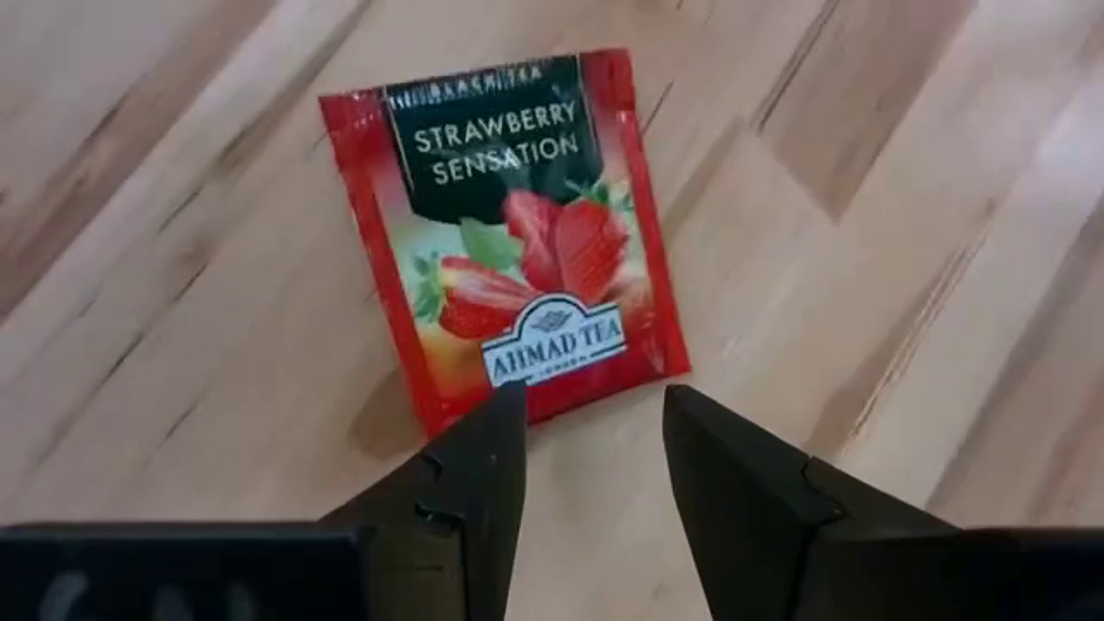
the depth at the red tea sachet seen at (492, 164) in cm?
11.3cm.
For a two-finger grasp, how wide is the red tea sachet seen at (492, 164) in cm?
6.3cm.
